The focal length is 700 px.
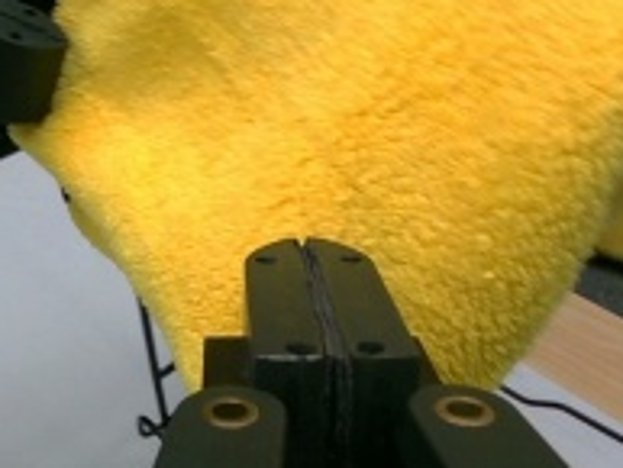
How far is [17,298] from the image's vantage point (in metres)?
0.444

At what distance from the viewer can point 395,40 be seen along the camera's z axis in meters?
0.143

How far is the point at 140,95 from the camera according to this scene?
0.552 ft

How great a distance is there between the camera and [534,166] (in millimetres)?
126

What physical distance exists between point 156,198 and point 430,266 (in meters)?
0.069

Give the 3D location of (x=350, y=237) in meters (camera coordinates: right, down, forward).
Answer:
(0.007, 0.001, 0.128)

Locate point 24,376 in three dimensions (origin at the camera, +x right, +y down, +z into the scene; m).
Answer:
(-0.169, 0.084, 0.395)

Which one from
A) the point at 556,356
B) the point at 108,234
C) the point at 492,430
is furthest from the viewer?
the point at 556,356

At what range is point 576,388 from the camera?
421mm

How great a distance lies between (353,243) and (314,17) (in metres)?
0.053

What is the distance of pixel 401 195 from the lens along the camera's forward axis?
124 mm

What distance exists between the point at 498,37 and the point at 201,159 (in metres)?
0.067

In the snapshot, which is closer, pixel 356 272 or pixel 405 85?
pixel 356 272

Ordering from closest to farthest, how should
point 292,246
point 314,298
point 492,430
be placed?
point 492,430 → point 314,298 → point 292,246

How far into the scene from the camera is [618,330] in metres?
0.461

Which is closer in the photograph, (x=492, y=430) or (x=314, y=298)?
(x=492, y=430)

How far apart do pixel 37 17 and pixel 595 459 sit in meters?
0.337

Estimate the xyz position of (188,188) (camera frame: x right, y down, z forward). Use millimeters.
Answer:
(-28, -10, 156)

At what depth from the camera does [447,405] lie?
0.072 metres

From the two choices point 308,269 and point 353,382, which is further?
point 308,269

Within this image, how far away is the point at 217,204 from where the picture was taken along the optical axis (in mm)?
150

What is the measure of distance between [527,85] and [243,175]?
0.189 feet

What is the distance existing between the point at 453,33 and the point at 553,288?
54 millimetres
